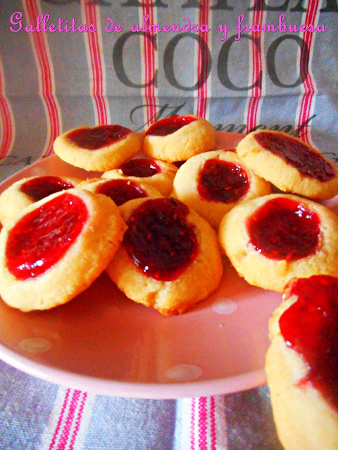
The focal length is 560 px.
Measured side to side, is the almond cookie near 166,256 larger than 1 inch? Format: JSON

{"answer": true}

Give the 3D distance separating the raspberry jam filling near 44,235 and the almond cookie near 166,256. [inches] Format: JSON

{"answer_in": 2}

